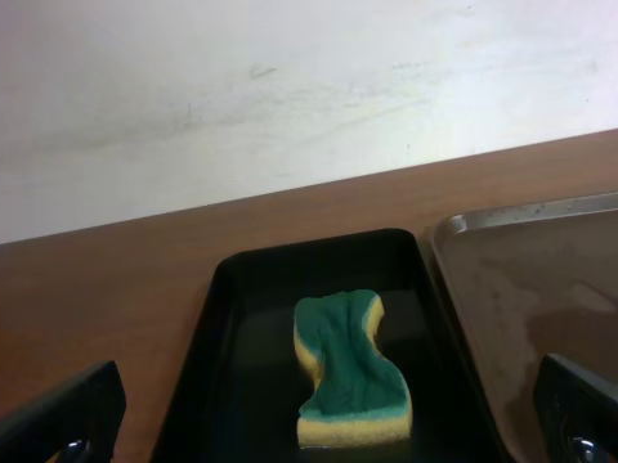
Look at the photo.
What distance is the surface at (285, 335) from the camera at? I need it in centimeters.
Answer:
Roughly 35.4 cm.
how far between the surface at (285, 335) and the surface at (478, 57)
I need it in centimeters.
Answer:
Roughly 42.7 cm.
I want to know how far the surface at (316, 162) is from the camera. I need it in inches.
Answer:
Roughly 23.1 in.
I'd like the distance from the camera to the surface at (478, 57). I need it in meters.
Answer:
Roughly 0.523 m.
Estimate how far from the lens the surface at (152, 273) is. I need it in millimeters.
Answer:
Roughly 487 mm.
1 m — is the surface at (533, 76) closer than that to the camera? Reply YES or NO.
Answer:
YES.
